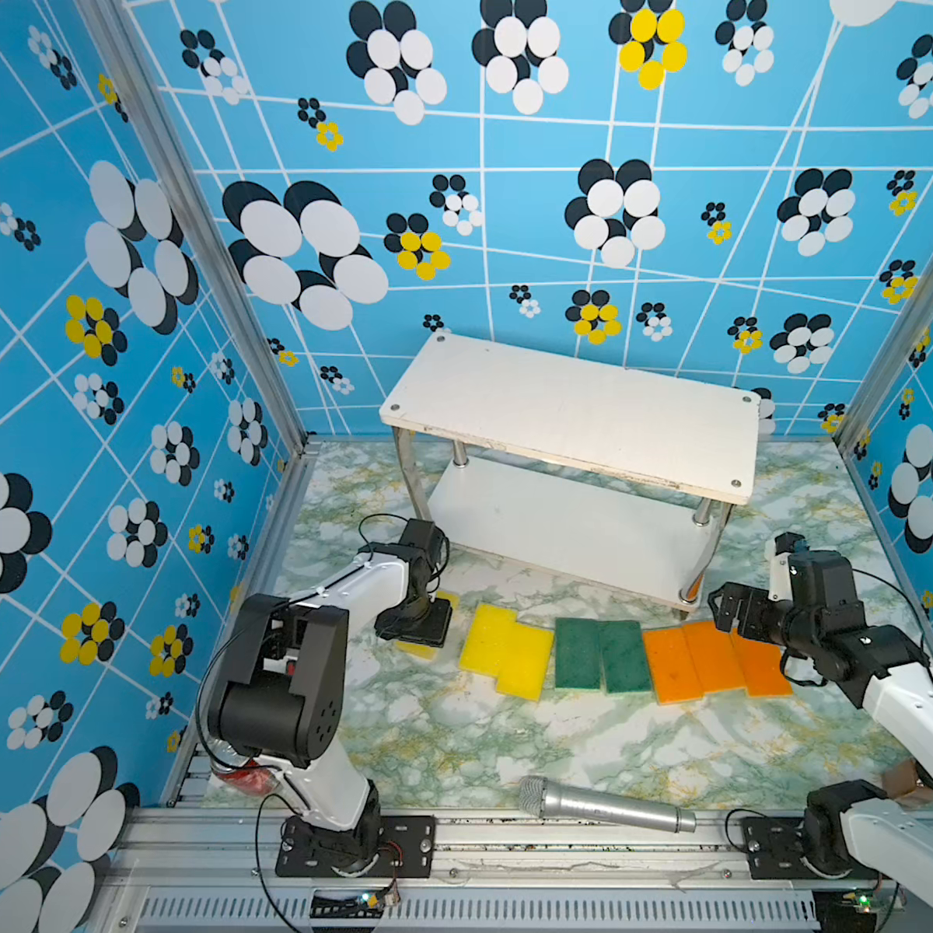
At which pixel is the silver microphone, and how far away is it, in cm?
(539, 796), 75.4 cm
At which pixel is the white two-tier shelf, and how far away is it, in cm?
(626, 495), 105.9 cm
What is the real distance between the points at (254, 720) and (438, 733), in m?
0.425
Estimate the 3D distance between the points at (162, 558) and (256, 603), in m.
0.457
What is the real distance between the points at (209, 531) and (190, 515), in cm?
6.6
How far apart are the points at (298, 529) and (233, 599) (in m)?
0.164
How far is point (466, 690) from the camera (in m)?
0.886
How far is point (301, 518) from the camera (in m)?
1.104
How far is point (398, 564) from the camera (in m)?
0.669
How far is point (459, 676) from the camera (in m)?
0.907
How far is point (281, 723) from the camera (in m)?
0.467
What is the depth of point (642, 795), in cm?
79.7
